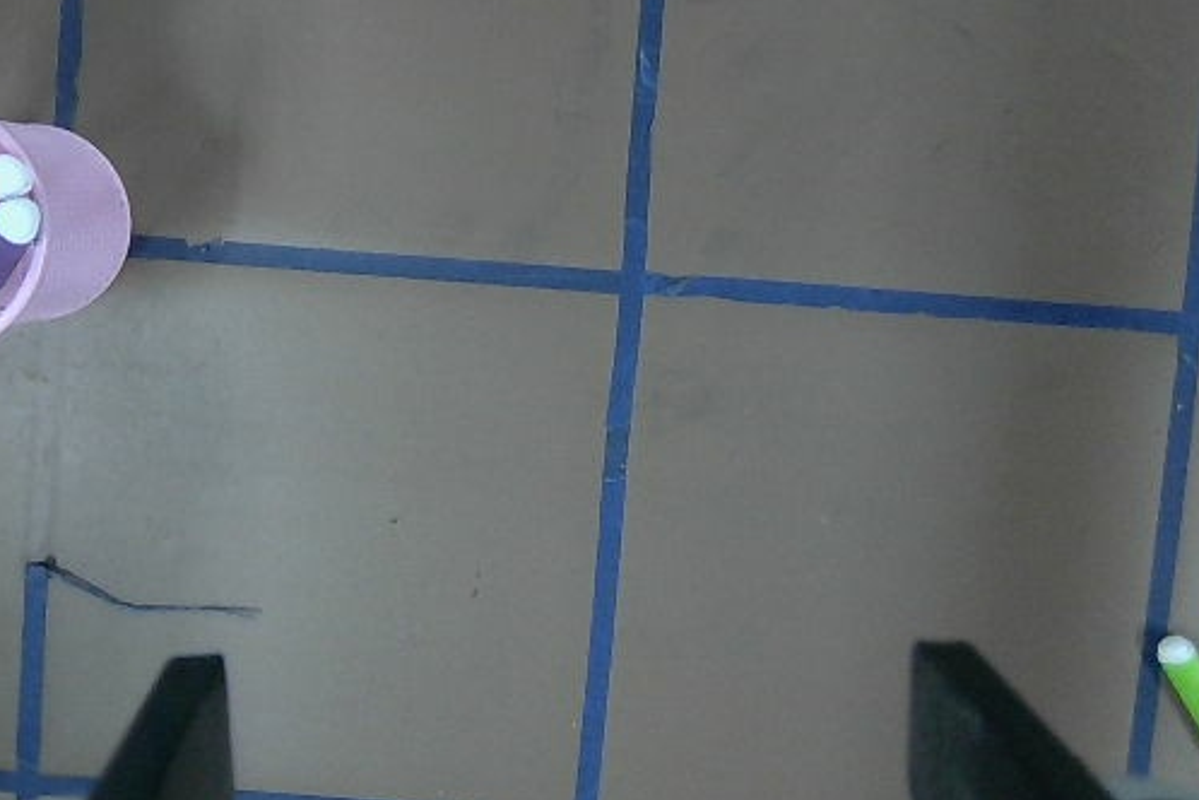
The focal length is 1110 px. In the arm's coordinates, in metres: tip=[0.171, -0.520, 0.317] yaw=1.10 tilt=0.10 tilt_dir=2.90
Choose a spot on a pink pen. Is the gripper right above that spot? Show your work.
Pink pen: pixel (6, 179)
Going straight down, the gripper lands at: (528, 410)
Offset right in the picture ≈ -0.170 m
Offset up in the picture ≈ 0.091 m
Picture right, in the arm's axes = (cos(yaw), sin(yaw)) = (cos(1.10), sin(1.10)) = (0.454, 0.891)
Picture up, in the arm's axes = (-sin(yaw), cos(yaw)) = (-0.891, 0.454)
Move = offset right × picture right + offset up × picture up = -0.170 × (0.454, 0.891) + 0.091 × (-0.891, 0.454) = (-0.158, -0.110) m
Goal = tip + move = (0.171, -0.520) + (-0.158, -0.110) = (0.013, -0.630) m
Length of the move = √((-0.158)² + (-0.110)²) = 0.193 m
Lined up (within 0.02 m)? 0.193 ≥ 0.02, so no
